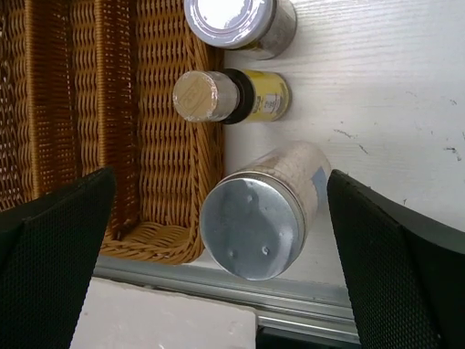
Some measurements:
Relative to the hand, does the wicker tray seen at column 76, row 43 fall on the left or right?

left

left/right distance from the fingertips to the white-lidded jar seen at column 236, row 10

right: 0.6 cm

Does the TCP fall short of the white-lidded jar seen at column 236, row 10 after 24 cm along its heading? Reply YES or NO.

NO

The wicker tray — how far ahead of the fingertips along the approach axis?

24.4 cm

